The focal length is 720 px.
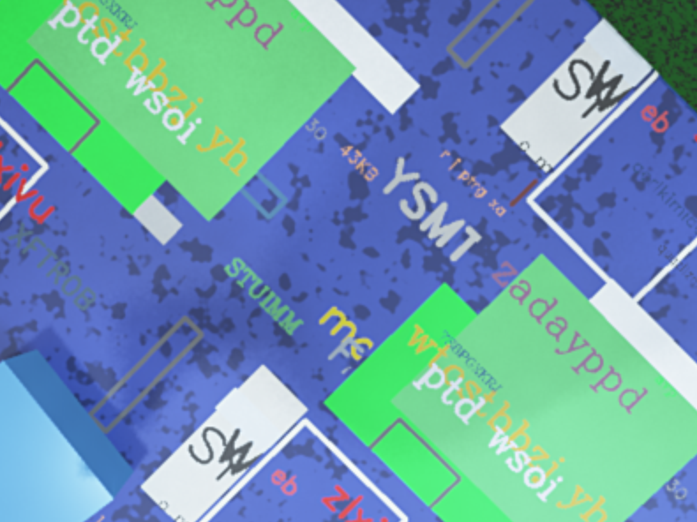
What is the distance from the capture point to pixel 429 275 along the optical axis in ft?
0.745

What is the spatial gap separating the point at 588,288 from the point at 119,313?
14.4 cm

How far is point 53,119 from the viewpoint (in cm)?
21.8

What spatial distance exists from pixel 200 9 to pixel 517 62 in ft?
0.317

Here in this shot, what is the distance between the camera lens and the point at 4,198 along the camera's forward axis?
21.6 cm

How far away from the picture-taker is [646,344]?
23.2 centimetres

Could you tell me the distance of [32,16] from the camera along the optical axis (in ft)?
0.714

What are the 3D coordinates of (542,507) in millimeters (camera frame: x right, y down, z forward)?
(60, 77, 229)

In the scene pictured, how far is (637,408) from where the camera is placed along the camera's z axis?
232mm

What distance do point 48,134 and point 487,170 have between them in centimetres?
13.5

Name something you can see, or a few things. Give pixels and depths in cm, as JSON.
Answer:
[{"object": "block", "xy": [18, 461], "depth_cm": 19.0}]

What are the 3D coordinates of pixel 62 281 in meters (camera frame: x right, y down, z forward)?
(-0.089, 0.006, 0.218)

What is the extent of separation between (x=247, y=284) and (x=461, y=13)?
0.103 meters

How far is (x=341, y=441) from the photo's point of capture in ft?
0.736

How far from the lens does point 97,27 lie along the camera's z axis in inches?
8.63
